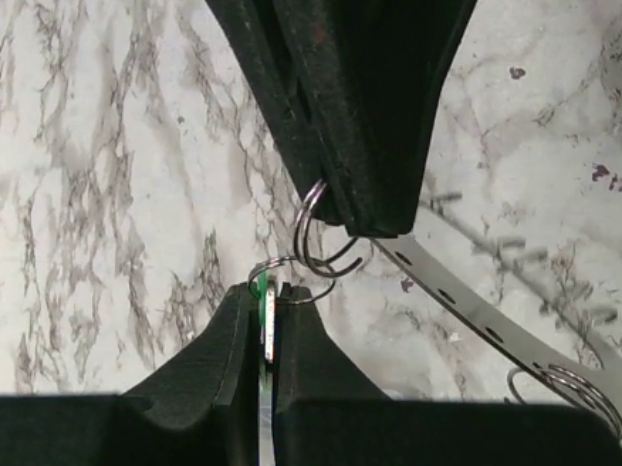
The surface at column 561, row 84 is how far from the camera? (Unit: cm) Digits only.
33.7
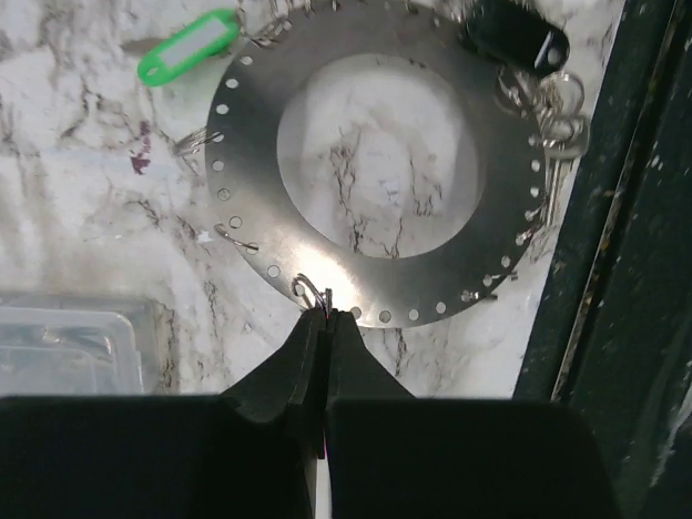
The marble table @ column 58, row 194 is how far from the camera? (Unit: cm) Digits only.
21.5
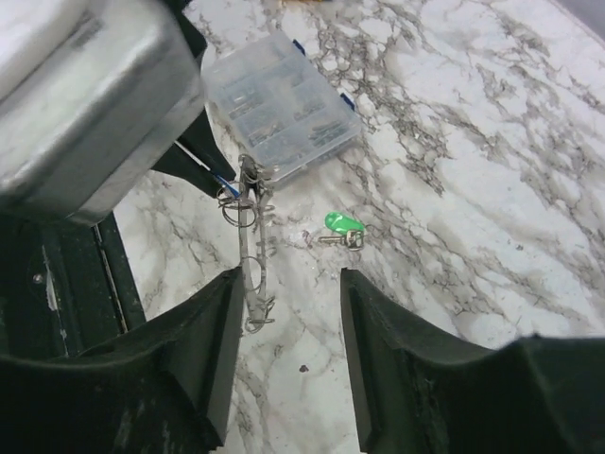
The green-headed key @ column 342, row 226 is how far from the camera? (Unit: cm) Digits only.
44.5
